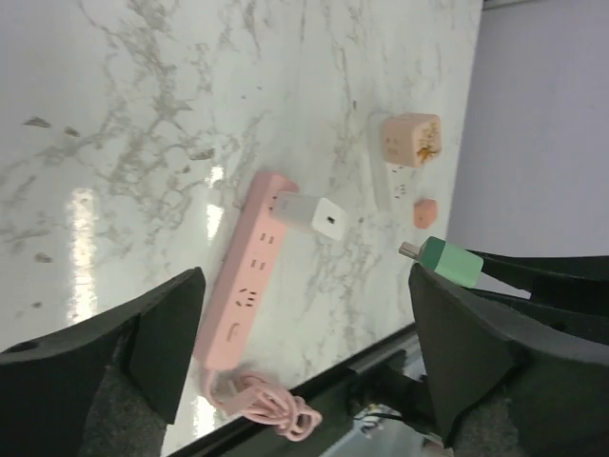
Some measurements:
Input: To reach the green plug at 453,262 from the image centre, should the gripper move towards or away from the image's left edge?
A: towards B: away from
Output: B
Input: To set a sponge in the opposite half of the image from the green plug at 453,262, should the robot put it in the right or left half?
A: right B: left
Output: B
